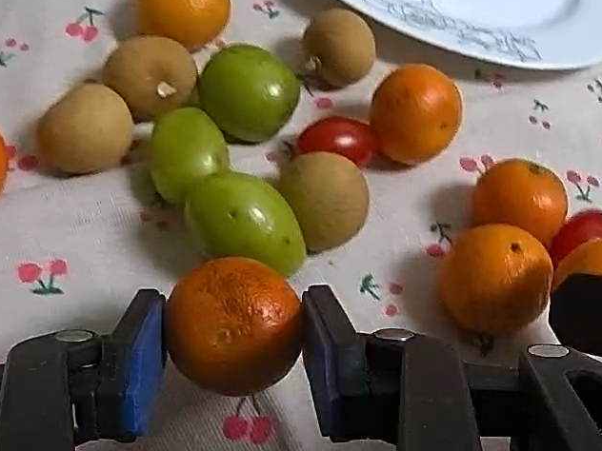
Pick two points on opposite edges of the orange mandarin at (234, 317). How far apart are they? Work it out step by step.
Physical size ≈ 2.9 cm
Opposite edges: (234, 257), (234, 396)
Size in pixels = 396 − 257 = 139 px
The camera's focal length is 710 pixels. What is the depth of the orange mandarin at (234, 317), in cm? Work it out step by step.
Distance = focal length × physical size ÷ size in pixels = 710 × 2.9 ÷ 139 = 14.8 cm
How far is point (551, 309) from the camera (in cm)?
16.0
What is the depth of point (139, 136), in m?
0.23
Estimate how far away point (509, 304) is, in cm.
18.3
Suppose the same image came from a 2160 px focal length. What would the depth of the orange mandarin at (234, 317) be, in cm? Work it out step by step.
Distance = focal length × physical size ÷ size in pixels = 2160 × 2.9 ÷ 139 = 45.1 cm
